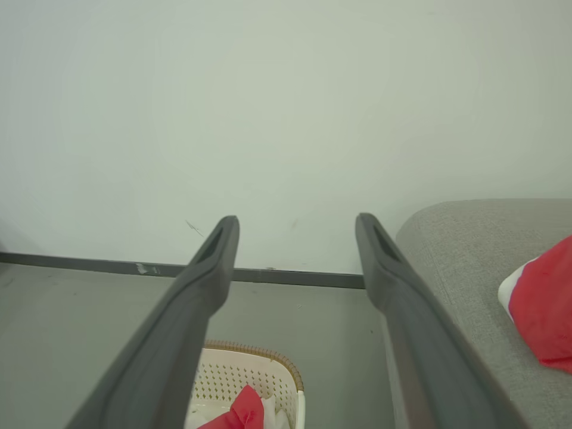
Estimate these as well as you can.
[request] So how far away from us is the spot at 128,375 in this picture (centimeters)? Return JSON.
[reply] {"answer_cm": 5.6}
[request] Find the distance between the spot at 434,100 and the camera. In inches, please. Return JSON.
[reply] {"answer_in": 19.4}
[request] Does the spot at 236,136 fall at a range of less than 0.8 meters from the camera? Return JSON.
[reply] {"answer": true}
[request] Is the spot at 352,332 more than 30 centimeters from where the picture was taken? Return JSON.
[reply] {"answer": true}
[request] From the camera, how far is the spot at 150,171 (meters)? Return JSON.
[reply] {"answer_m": 0.672}
